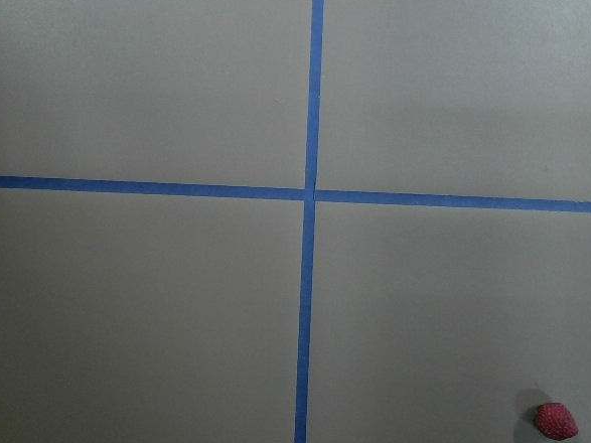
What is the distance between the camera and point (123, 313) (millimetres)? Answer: Approx. 397 mm
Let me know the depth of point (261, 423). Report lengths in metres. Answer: Approx. 0.402 m
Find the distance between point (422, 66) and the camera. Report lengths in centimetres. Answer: Approx. 40.2 cm
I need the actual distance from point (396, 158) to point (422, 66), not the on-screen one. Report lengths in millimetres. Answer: Approx. 82 mm
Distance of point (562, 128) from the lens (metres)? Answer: Approx. 0.407 m
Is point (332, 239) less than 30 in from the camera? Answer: Yep
